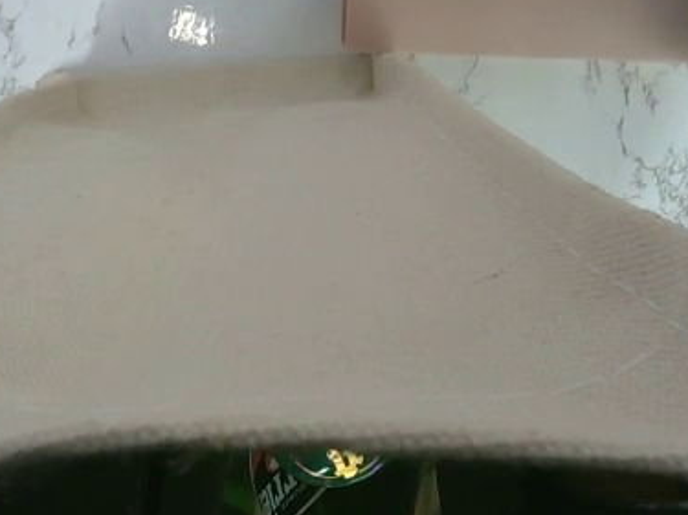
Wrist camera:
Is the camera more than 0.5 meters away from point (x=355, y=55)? No.
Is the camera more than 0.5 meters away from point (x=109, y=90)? No.
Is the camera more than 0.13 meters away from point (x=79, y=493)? No.
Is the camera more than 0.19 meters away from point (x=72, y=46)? Yes.
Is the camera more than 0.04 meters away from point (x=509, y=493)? Yes.
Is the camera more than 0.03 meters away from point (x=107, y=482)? Yes.
